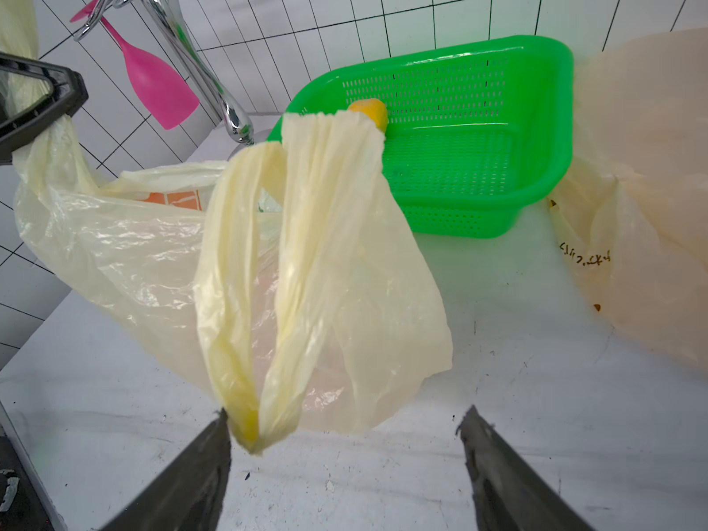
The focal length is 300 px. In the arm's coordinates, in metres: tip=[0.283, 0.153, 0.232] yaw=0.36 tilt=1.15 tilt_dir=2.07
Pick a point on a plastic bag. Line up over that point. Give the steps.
Plastic bag: pixel (632, 205)
Where the gripper would land: (417, 487)
Gap right in the image ≈ 0.209 m
Gap up in the image ≈ 0.171 m
Image right, in the arm's axes = (cos(yaw), sin(yaw)) = (cos(0.36), sin(0.36)) = (0.936, 0.352)
Image up, in the arm's axes = (-sin(yaw), cos(yaw)) = (-0.352, 0.936)
Move = gap right × image right + gap up × image up = 0.209 × (0.936, 0.352) + 0.171 × (-0.352, 0.936) = (0.135, 0.234) m
Goal = tip + move = (0.283, 0.153) + (0.135, 0.234) = (0.418, 0.387) m
Length of the move = √(0.135² + 0.234²) = 0.270 m
Lined up to begin with (within 0.02 m)? 0.270 ≥ 0.02, so no
